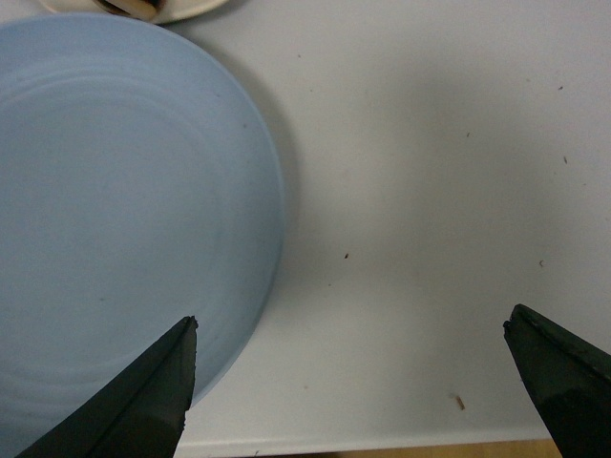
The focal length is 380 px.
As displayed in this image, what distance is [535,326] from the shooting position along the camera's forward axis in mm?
89

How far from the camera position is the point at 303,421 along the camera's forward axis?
0.621ft

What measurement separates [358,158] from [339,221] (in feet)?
0.13

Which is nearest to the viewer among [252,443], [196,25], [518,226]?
[252,443]

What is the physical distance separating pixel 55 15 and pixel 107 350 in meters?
0.18

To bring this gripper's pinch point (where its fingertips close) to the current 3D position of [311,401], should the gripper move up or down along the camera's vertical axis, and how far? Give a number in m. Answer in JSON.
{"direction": "down", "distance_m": 0.062}

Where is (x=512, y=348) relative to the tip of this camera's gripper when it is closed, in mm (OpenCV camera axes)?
(47, 8, 0)

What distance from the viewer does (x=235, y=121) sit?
0.20 m

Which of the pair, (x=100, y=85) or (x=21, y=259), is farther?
(x=100, y=85)

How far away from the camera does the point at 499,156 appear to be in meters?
0.22

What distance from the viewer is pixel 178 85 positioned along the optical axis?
21.6cm

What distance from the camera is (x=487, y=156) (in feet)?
0.72

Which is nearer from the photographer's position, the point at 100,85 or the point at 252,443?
the point at 252,443

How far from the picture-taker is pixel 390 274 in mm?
204

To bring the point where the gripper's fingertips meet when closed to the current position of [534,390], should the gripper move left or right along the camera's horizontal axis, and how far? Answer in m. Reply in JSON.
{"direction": "right", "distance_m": 0.047}

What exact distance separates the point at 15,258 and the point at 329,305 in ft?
0.56

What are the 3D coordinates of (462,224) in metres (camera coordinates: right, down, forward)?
(0.087, -0.005, 0.210)

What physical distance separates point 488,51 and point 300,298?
7.48 inches

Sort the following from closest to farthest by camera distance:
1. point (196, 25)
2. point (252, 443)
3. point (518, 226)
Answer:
point (252, 443) < point (518, 226) < point (196, 25)

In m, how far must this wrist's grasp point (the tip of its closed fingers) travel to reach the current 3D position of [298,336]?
0.10

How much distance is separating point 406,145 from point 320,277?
91mm

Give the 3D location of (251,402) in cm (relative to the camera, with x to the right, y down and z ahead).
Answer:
(-2.7, 8.5, 19.1)

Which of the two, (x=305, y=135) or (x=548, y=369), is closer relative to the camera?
(x=548, y=369)

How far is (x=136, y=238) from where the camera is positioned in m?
0.20

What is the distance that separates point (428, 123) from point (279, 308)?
0.14 meters

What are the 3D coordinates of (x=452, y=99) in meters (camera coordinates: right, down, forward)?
(0.087, -0.080, 0.226)

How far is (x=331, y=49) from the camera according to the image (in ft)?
0.77
